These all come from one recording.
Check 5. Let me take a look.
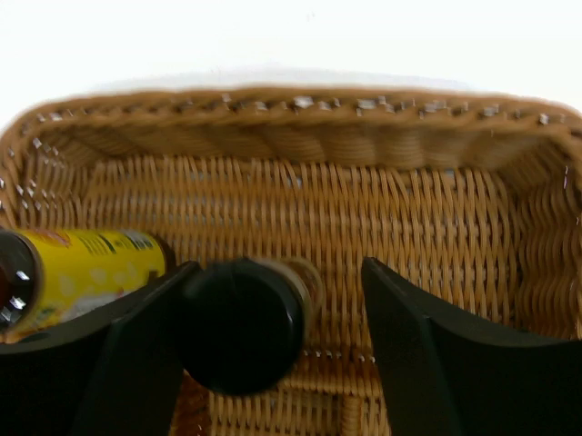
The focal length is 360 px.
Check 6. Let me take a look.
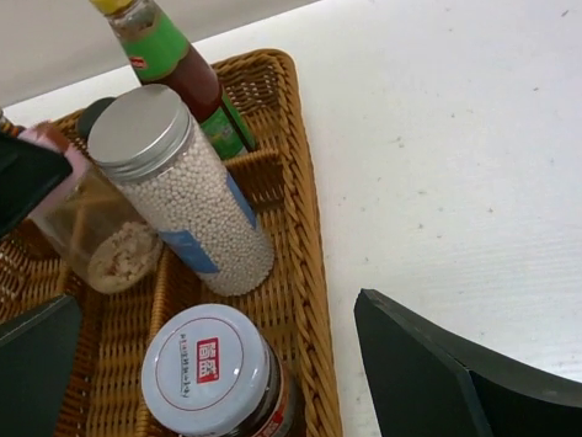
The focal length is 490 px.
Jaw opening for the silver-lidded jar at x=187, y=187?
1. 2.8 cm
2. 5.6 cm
2.
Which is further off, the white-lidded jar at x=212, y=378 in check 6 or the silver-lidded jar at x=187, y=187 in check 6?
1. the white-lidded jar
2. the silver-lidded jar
2.
